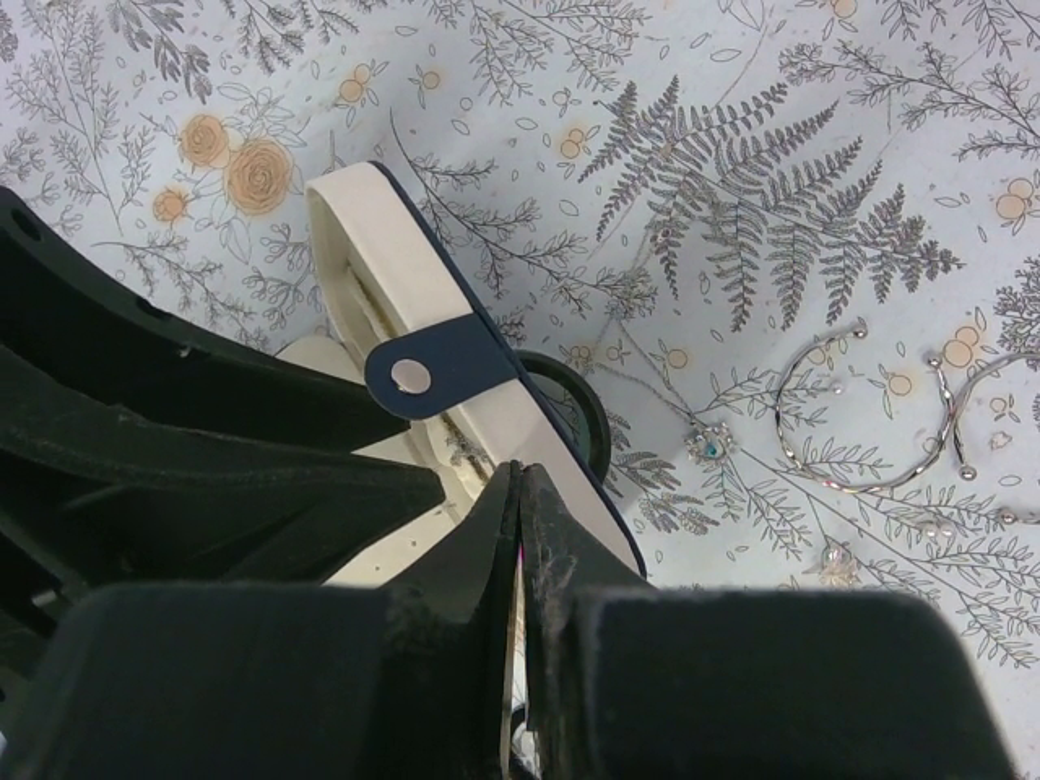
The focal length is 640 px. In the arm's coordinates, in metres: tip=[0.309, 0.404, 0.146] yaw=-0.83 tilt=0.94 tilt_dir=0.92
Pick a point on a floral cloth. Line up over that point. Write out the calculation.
Floral cloth: pixel (676, 190)
Spot straight below the gripper: (598, 454)
Offset right in the picture: about 0.035 m
Offset up in the picture: about 0.113 m
Picture right, in the arm's axes = (cos(yaw), sin(yaw)) = (cos(-0.83), sin(-0.83)) = (0.675, -0.738)
Picture up, in the arm's axes = (-sin(yaw), cos(yaw)) = (0.738, 0.675)
Move = offset right * picture right + offset up * picture up = 0.035 * (0.675, -0.738) + 0.113 * (0.738, 0.675) = (0.107, 0.050) m
Target = tip + move = (0.309, 0.404) + (0.107, 0.050) = (0.416, 0.454) m
Length of the move = sqrt(0.107^2 + 0.050^2) = 0.118 m
Lined up before moving (within 0.02 m)? 0.118 >= 0.02, so no
